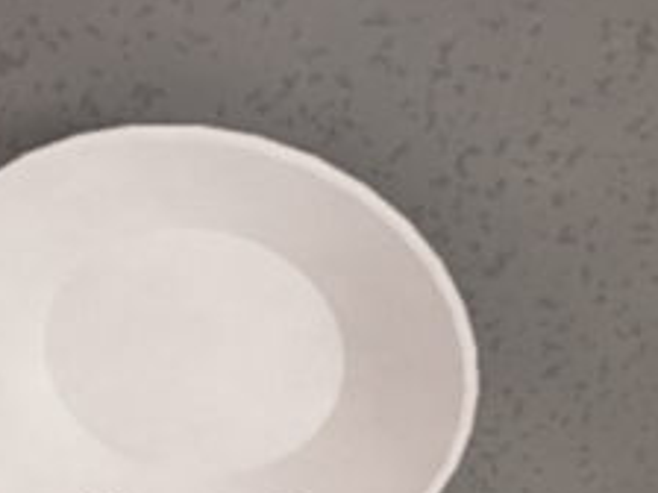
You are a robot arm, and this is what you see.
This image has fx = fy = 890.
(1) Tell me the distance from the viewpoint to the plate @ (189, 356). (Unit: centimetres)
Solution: 23.7 cm
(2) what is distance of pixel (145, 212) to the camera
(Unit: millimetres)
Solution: 213 mm
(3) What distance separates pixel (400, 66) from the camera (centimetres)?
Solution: 20.7 cm
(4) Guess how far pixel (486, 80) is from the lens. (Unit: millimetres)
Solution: 209 mm
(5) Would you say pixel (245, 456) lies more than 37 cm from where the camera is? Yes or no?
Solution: No
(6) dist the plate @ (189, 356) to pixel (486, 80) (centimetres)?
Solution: 10.2 cm
